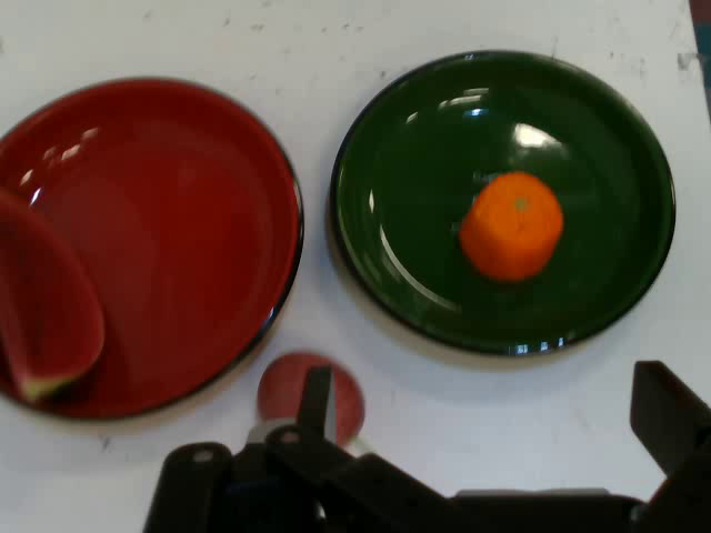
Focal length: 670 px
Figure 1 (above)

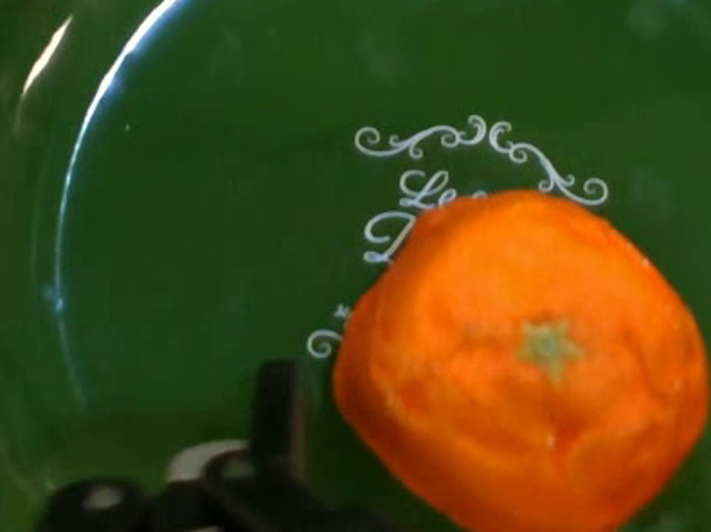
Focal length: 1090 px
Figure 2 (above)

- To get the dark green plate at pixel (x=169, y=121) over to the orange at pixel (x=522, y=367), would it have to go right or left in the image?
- Right.
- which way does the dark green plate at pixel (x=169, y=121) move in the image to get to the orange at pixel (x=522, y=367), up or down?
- Down.
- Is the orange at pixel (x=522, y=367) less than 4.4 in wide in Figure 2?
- Yes.
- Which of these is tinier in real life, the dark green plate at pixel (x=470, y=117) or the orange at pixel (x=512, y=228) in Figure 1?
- The orange.
